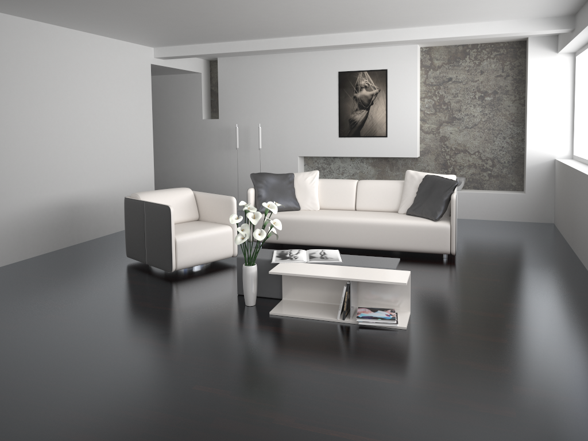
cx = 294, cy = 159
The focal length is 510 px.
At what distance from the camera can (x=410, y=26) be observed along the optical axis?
5.90 metres

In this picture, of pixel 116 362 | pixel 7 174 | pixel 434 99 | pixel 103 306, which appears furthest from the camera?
pixel 434 99

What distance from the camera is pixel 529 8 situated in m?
5.06

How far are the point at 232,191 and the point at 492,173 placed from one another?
4.10 meters

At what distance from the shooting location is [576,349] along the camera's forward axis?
3.02 metres

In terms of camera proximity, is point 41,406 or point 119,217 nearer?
point 41,406

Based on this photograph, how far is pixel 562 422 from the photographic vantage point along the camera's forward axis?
90.2 inches

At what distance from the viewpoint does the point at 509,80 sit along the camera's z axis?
714cm

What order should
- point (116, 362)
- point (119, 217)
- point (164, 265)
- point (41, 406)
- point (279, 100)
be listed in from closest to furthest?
point (41, 406), point (116, 362), point (164, 265), point (119, 217), point (279, 100)

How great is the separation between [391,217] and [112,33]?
13.0 feet

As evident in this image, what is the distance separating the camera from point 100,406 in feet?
8.11

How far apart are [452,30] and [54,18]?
4.36m

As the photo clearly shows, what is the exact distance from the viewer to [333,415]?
237 cm

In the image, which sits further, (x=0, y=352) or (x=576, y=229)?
(x=576, y=229)

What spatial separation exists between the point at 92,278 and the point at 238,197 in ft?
12.4

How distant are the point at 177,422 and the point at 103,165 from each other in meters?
4.56

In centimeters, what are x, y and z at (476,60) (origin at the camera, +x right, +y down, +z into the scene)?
(262, -143, 728)

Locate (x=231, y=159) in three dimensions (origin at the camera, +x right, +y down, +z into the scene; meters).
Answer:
(-1.05, -0.01, 8.45)

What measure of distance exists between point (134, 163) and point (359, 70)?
139 inches

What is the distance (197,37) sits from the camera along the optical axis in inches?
254

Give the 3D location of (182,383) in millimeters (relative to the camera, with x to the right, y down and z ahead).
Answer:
(-589, 1187, 2678)

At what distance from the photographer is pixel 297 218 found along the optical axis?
5475mm

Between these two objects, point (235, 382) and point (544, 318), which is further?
point (544, 318)
